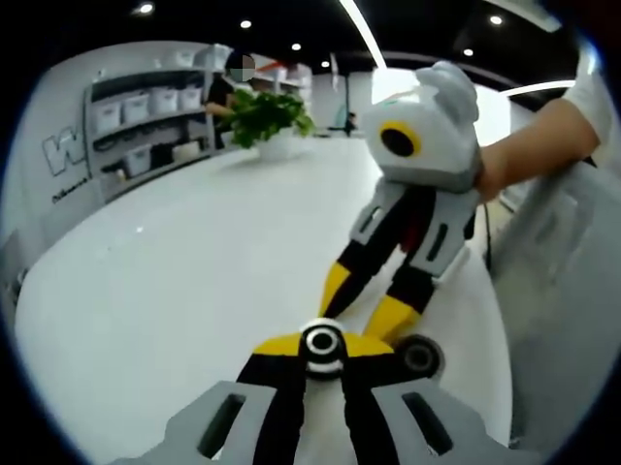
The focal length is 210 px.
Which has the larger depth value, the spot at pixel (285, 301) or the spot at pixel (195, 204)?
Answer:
the spot at pixel (195, 204)
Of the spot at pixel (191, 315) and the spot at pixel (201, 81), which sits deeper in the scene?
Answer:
the spot at pixel (201, 81)
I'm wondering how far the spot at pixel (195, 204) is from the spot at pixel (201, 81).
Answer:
2.578 m
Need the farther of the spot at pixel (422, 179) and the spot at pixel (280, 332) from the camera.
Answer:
the spot at pixel (280, 332)
